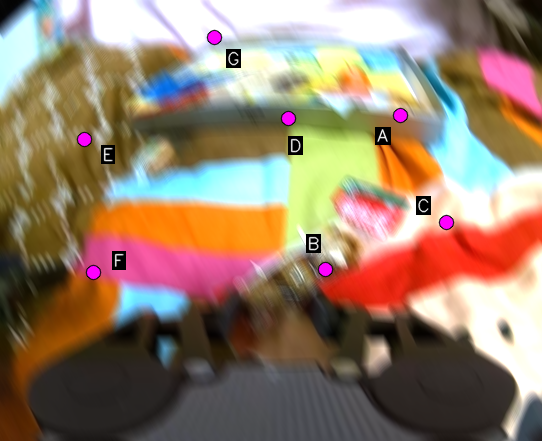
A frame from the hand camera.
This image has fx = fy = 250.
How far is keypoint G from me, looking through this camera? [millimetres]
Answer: 345
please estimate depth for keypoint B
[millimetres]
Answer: 146
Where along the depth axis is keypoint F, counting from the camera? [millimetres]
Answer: 181
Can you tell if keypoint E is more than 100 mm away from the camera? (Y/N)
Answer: Y.
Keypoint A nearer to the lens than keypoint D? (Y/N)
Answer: Y.
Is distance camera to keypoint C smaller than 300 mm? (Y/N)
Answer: Y.
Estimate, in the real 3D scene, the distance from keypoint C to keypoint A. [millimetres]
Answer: 97
